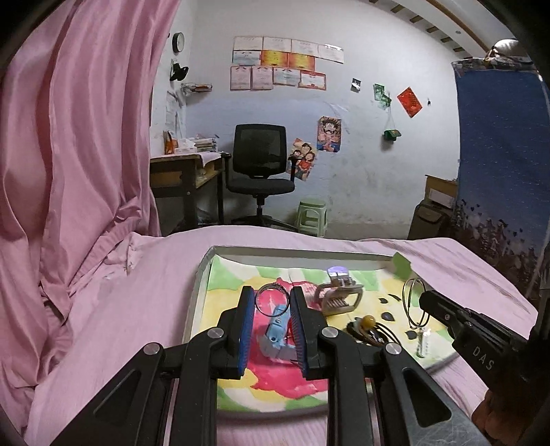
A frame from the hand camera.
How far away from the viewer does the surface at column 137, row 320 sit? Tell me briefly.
Somewhere near 19.8 cm.

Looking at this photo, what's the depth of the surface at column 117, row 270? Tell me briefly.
Maybe 47.9 cm.

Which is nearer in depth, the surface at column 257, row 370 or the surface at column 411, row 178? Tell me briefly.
The closer one is the surface at column 257, row 370.

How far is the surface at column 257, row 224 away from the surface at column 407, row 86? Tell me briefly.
Just about 249.8 cm.

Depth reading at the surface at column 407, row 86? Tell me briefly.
166.3 cm.

